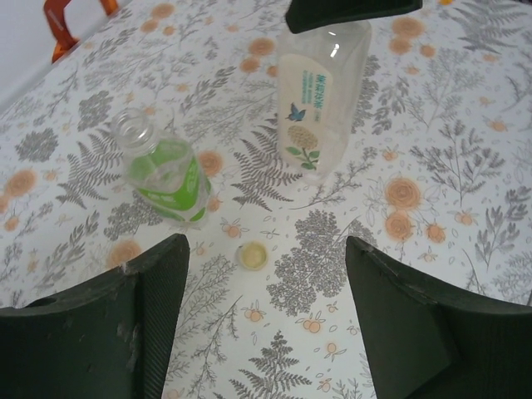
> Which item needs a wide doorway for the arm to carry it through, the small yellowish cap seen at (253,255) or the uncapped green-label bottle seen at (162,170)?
the uncapped green-label bottle
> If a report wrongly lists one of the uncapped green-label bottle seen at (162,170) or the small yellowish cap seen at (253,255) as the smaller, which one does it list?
the uncapped green-label bottle
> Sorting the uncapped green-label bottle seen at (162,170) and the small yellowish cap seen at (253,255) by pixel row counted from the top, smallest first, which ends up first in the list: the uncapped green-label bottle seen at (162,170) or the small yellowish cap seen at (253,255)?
the uncapped green-label bottle
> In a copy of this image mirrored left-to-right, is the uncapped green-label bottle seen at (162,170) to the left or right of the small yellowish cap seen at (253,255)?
right
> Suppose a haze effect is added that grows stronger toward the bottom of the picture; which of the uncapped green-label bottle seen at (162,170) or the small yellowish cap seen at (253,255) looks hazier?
the small yellowish cap
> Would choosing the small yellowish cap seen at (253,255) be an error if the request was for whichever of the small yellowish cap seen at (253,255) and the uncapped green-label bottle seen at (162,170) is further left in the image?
yes
